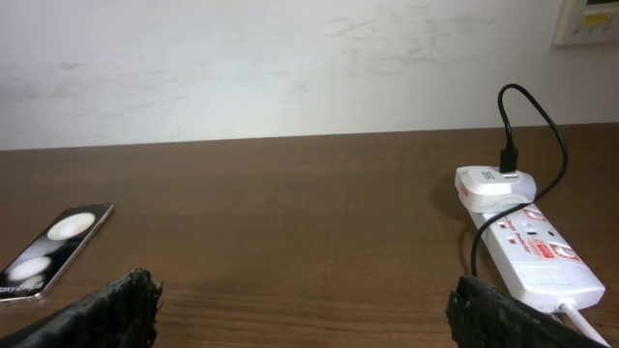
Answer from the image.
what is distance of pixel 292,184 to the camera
47.4 cm.
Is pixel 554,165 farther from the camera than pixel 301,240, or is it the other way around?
Pixel 554,165.
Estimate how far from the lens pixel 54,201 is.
49.1 cm.
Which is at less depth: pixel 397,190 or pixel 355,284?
Pixel 355,284.
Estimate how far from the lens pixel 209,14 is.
53.6 cm.
